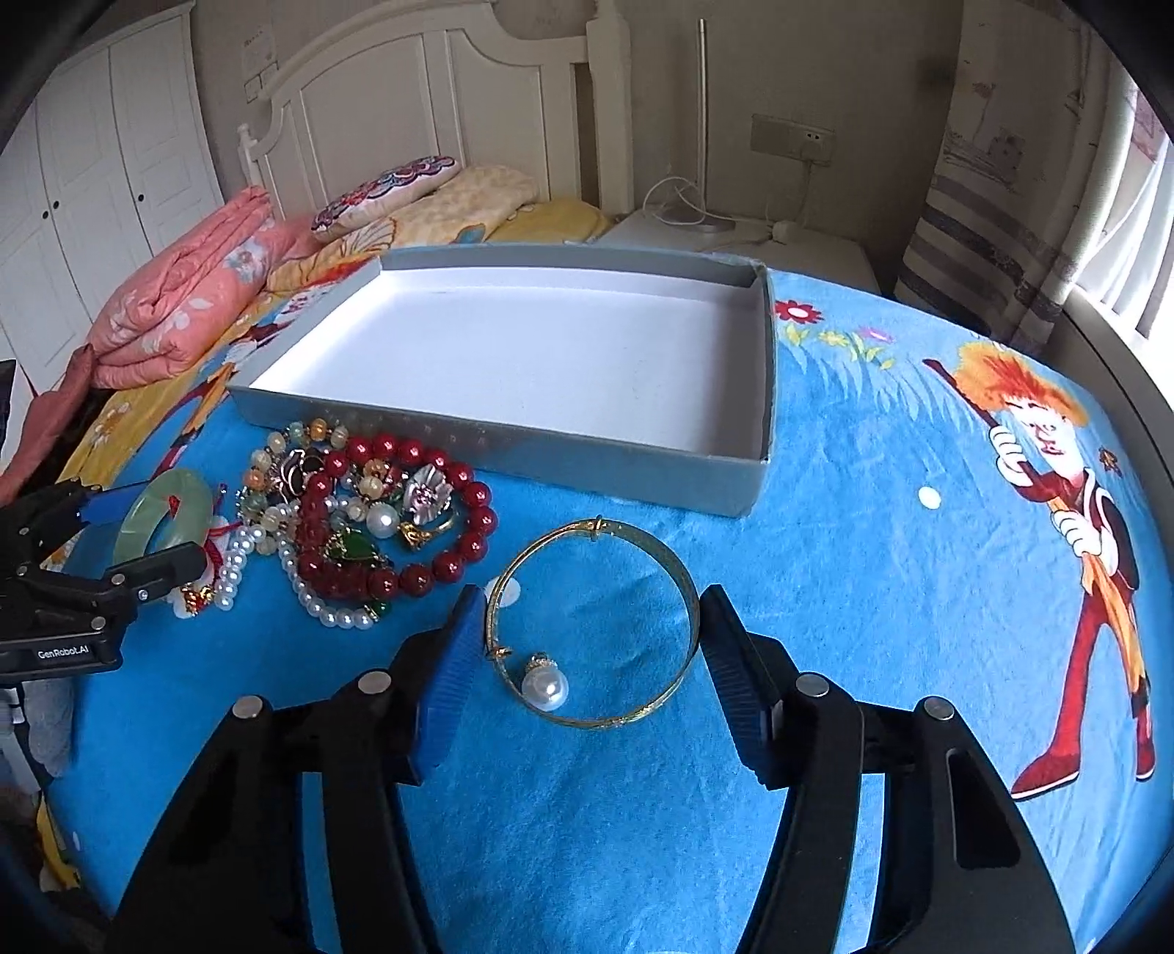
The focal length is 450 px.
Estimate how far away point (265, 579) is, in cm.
15.6
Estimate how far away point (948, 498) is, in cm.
15.9
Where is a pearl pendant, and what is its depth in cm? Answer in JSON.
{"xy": [544, 684], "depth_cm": 12.0}
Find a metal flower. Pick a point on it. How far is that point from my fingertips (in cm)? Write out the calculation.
Where the fingertips would meet: pixel (593, 610), depth ≈ 12.9 cm
Metal flower: pixel (425, 494), depth ≈ 16.1 cm
Forward = object depth − fingertip depth = 16.1 − 12.9 = 3.2 cm
Right of the fingertips ≈ -6.2 cm
Down from the fingertips ≈ -3.3 cm
Distance = √(forward² + right² + down²) = √(3.2² + (-6.2)² + (-3.3)²) = 7.7 cm
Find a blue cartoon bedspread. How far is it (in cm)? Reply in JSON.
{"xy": [907, 555], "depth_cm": 14.5}
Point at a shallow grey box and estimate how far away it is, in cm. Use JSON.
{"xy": [621, 372], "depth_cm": 21.8}
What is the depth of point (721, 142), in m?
0.722
